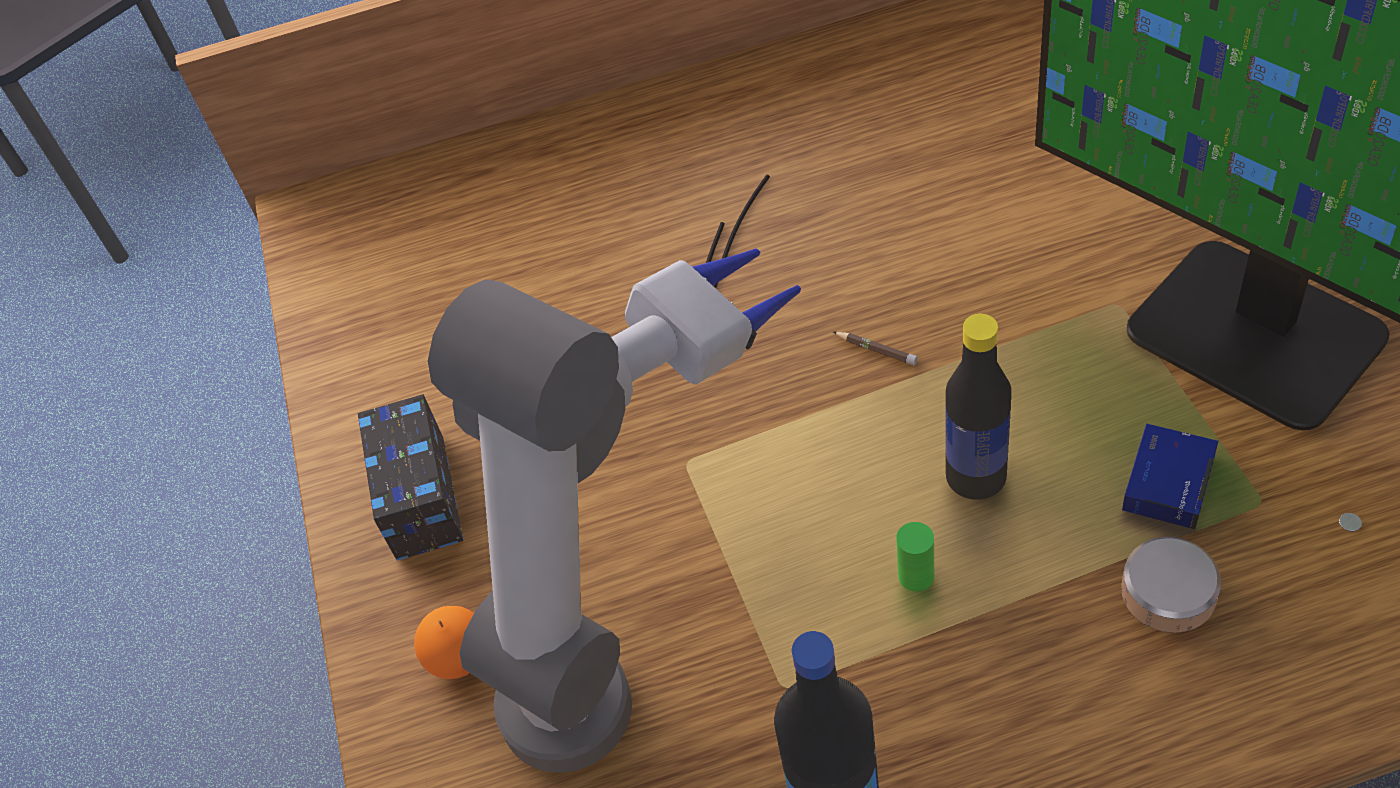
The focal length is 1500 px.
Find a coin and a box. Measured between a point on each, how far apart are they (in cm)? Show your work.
Coin: pixel (1350, 522), depth ≈ 140.8 cm
Box: pixel (1170, 476), depth ≈ 143.3 cm
Difference in the image plane ≈ 16.6 cm
Depth difference = 143.3 − 140.8 = 2.5 cm
Total distance = √(difference in the image plane² + depth difference²) = √(16.6² + 2.5²) = 16.8 cm
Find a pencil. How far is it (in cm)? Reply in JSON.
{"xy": [878, 348], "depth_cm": 159.6}
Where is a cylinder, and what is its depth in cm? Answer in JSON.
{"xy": [915, 556], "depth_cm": 137.4}
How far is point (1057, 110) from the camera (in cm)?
153.5
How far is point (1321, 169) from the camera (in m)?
1.342
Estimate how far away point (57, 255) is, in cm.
281.9
